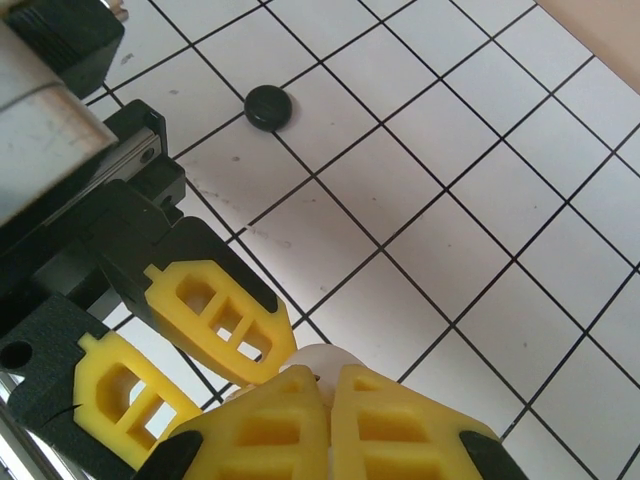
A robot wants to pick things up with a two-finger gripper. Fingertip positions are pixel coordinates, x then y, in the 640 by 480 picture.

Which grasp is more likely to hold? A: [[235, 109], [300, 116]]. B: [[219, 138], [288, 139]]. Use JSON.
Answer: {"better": "A", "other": "misses"}

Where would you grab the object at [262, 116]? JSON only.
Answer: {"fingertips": [[234, 110], [301, 114]]}

